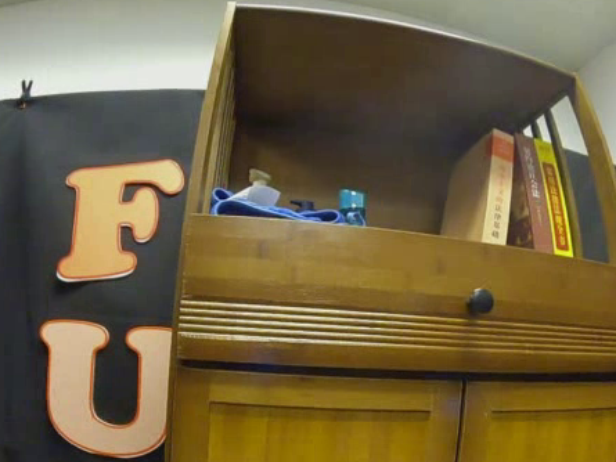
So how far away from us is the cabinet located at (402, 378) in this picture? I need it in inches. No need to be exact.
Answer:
Depth: 15 in.
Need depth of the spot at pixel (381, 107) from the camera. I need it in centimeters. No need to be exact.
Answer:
It's 88 cm away.
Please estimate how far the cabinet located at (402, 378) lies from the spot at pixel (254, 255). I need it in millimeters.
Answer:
Approximately 194 mm.
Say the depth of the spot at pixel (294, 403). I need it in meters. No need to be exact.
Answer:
Somewhere near 0.37 m.
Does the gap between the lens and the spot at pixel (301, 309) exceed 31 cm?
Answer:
yes
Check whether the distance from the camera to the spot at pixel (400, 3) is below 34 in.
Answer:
no
